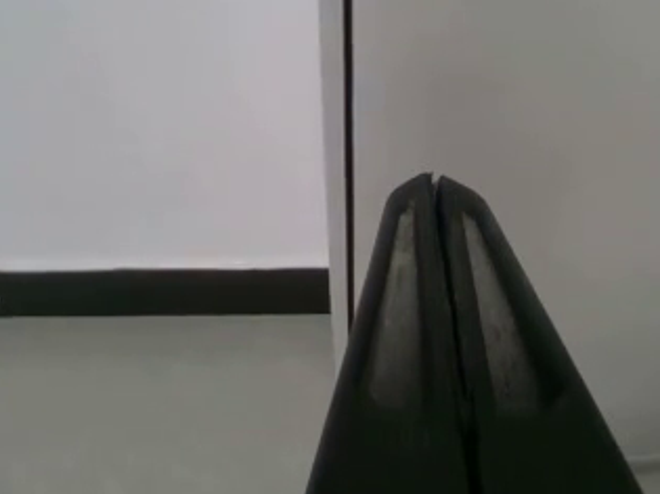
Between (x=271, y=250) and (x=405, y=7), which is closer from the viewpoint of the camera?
(x=405, y=7)

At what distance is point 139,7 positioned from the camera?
512 millimetres

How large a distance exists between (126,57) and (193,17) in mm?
66

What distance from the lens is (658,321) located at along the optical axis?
357 millimetres

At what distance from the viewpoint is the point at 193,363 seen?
69.3cm

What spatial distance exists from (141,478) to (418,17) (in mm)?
514

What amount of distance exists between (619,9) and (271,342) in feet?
1.748

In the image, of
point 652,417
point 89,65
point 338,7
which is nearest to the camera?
point 338,7

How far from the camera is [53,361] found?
70.4cm

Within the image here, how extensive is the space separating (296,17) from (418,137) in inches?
11.28

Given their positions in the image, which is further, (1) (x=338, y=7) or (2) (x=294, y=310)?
(2) (x=294, y=310)

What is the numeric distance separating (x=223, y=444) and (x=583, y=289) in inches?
15.87

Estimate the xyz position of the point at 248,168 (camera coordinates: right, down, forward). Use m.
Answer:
(-0.071, -0.070, 0.613)

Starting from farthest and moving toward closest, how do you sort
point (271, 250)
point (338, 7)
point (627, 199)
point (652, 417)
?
point (271, 250) → point (652, 417) → point (627, 199) → point (338, 7)

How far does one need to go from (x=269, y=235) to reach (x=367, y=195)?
391 mm

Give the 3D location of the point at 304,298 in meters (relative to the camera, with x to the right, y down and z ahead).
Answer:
(-0.025, 0.052, 0.711)

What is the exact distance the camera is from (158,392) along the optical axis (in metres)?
0.673

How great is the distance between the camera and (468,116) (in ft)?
0.850

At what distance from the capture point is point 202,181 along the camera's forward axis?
0.623 m

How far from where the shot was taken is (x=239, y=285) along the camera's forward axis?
2.297 feet

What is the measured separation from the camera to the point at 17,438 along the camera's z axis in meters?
0.650

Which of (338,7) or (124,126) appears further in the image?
(124,126)

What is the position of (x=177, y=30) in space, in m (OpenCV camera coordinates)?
(-0.115, -0.164, 0.524)
